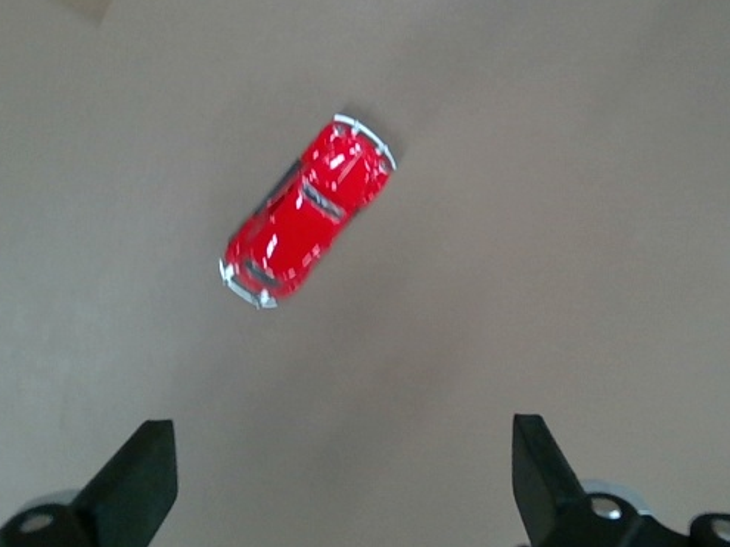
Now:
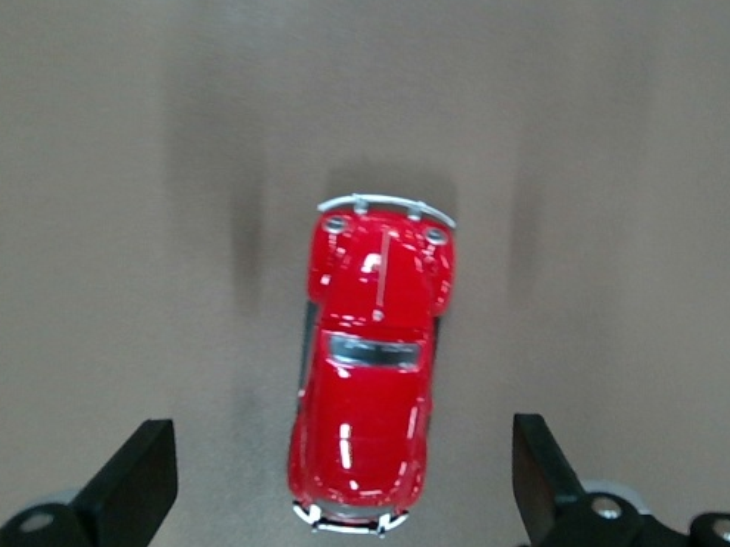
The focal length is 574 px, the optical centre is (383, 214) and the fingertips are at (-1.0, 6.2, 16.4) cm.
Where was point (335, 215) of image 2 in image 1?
[340, 126]
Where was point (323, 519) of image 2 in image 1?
[234, 276]
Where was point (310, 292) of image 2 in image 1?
[303, 156]
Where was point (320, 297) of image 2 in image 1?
[307, 161]
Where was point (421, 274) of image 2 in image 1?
[364, 183]
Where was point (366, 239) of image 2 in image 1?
[348, 147]
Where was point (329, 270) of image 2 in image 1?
[320, 150]
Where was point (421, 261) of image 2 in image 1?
[368, 176]
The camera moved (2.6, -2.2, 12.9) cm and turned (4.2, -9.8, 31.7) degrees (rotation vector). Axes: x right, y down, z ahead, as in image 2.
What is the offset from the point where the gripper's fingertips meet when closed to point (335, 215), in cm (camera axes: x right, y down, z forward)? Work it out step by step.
In image 1: (340, 126)
Lens distortion: small
With the camera's turn undone = (340, 126) rotated by (-4.2, 9.8, -31.7) degrees = (405, 176)
Disparity in x = 405 - 335 = 70 px
Pixels from centre = 405 - 383 = 22 px
Depth = (focal length * move right - pixels from centre * move ahead) / disparity = (574 * 2.6 - 22 * 12.9) / 70 = (1492.4 - 283.8) / 70 = 1208.6 / 70 = 17.3 cm
Right of the camera = (x - centre x) * depth / focal length = (335 - 383) * 17.3 / 574 = -1.4 cm
Down from the camera = (y - centre y) * depth / focal length = (215 - 214) * 17.3 / 574 = 0.0 cm
Offset = (right, down, depth) - fingertips = (-1.4, 0.0, 17.3) - (-1.0, 6.2, 16.4) = (-0.4, -6.2, 0.9) cm
If I closed now, would that point be between the fingertips? no
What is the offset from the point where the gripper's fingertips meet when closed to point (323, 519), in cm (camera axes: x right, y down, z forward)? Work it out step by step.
In image 1: (234, 276)
Lens distortion: small
With the camera's turn undone = (234, 276) rotated by (-4.2, 9.8, -31.7) degrees = (394, 358)
Disparity in y = 358 - 519 = -161 px
Pixels from centre = 358 - 214 = 144 px
Depth = (focal length * move down - pixels from centre * move ahead) / disparity = (574 * (-2.2) - 144 * 12.9) / (-161) = (-1262.8 - 1857.6) / (-161) = -3120.4 / (-161) = 19.4 cm
Right of the camera = (x - centre x) * depth / focal length = (323 - 383) * 19.4 / 574 = -2.0 cm
Down from the camera = (y - centre y) * depth / focal length = (519 - 214) * 19.4 / 574 = 10.3 cm
Offset = (right, down, depth) - fingertips = (-2.0, 10.3, 19.4) - (-1.0, 6.2, 16.4) = (-1.0, 4.1, 3.0) cm
If I closed now, would that point be between the fingertips? no
